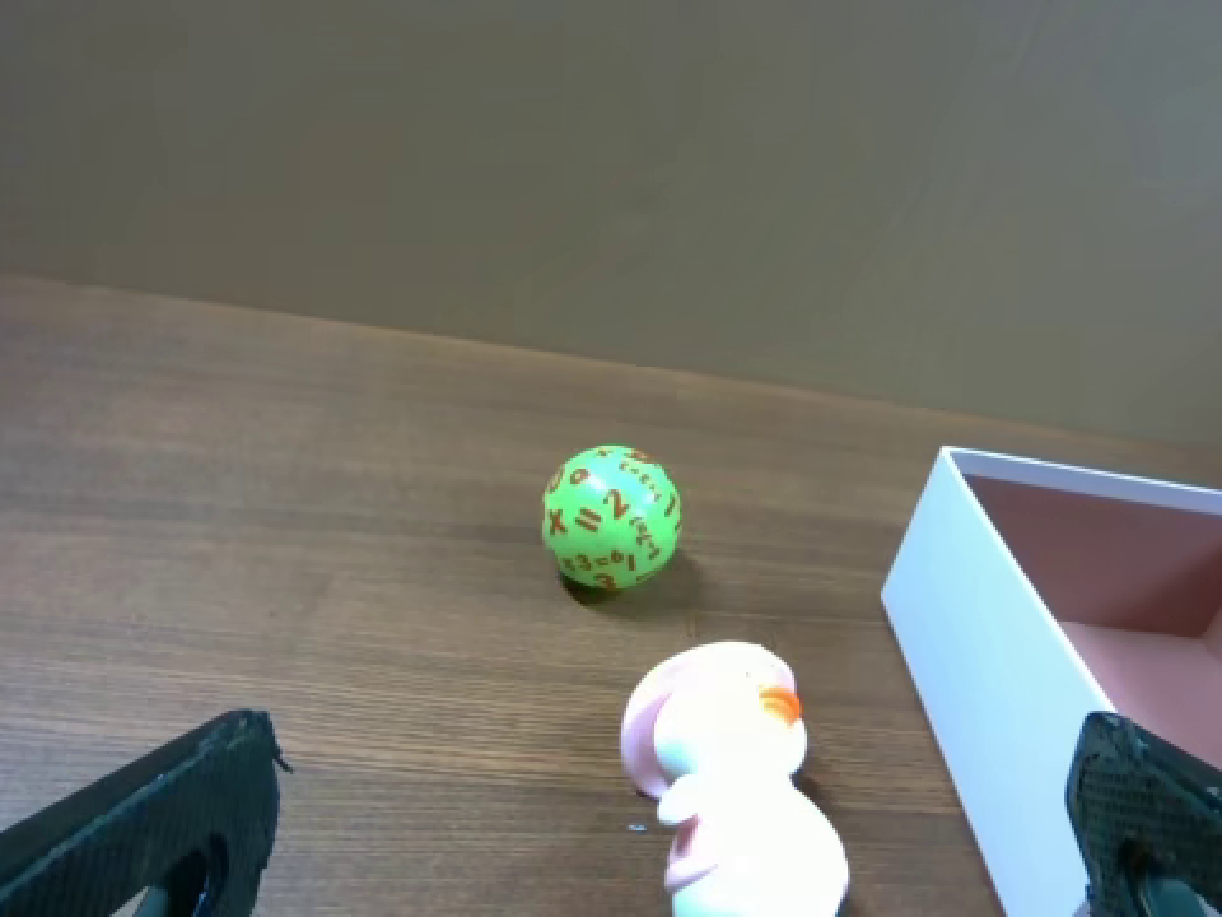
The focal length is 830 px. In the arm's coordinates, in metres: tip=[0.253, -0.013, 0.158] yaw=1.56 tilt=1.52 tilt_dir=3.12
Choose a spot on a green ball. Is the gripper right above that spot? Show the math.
Green ball: pixel (614, 518)
Spot straight below the gripper: below the image
Gap right in the image ≈ -0.004 m
Gap up in the image ≈ 0.228 m
Image right, in the arm's axes = (cos(yaw), sin(yaw)) = (cos(1.56), sin(1.56)) = (0.011, 1.000)
Image up, in the arm's axes = (-sin(yaw), cos(yaw)) = (-1.000, 0.011)
Move = gap right · image right + gap up · image up = -0.004 · (0.011, 1.000) + 0.228 · (-1.000, 0.011) = (-0.228, -0.001) m
Target = tip + move = (0.253, -0.013) + (-0.228, -0.001) = (0.025, -0.014) m
Distance to move = √((-0.228)² + (-0.001)²) = 0.228 m
Lined up (within 0.02 m)? 0.228 ≥ 0.02, so no
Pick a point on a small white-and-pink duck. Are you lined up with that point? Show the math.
Small white-and-pink duck: pixel (729, 780)
Spot straight below the gripper: below the image
Gap right in the image ≈ 0.042 m
Gap up in the image ≈ 0.106 m
Image right, in the arm's axes = (cos(yaw), sin(yaw)) = (cos(1.56), sin(1.56)) = (0.011, 1.000)
Image up, in the arm's axes = (-sin(yaw), cos(yaw)) = (-1.000, 0.011)
Move = gap right · image right + gap up · image up = 0.042 · (0.011, 1.000) + 0.106 · (-1.000, 0.011) = (-0.106, 0.043) m
Target = tip + move = (0.253, -0.013) + (-0.106, 0.043) = (0.147, 0.030) m
Distance to move = √((-0.106)² + 0.043²) = 0.114 m
Lined up (within 0.02 m)? 0.114 ≥ 0.02, so no
